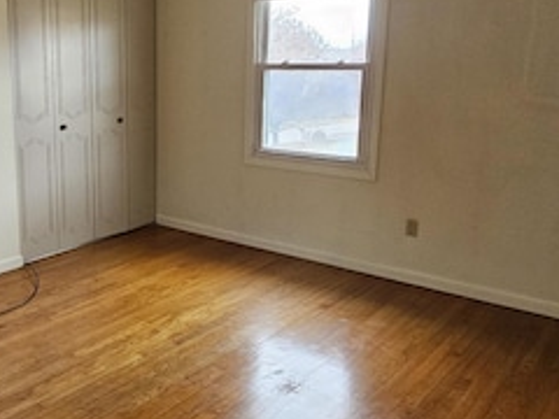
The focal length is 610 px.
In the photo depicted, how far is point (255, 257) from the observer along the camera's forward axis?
4.48m

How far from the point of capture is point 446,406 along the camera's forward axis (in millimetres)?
2793

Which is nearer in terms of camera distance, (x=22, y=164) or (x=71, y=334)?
(x=71, y=334)

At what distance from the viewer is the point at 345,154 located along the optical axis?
4.26 meters

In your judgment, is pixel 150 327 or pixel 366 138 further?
pixel 366 138

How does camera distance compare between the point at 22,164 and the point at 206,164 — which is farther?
the point at 206,164

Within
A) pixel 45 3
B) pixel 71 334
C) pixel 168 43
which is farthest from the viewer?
pixel 168 43

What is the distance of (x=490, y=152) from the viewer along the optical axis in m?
3.79

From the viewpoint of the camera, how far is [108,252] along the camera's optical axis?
436cm

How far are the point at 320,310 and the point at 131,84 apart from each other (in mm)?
2292

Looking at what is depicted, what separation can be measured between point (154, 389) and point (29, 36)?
2499 millimetres

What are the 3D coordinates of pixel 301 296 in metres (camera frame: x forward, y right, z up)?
(3.81, 0.09, -0.51)

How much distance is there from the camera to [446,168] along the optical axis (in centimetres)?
393

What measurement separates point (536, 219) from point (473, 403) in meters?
1.31

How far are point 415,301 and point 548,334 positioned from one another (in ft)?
2.09

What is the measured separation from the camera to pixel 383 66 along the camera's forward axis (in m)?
3.95

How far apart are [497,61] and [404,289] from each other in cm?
140

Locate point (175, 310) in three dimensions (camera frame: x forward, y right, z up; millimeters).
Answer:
(3457, -601, -574)

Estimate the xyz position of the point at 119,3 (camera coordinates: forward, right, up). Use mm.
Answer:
(4377, -1189, 1545)

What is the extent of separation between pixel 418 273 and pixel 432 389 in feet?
4.27

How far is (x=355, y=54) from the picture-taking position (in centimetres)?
407

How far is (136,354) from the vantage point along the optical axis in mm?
2904

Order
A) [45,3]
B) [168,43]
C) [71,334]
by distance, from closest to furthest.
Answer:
[71,334] < [45,3] < [168,43]
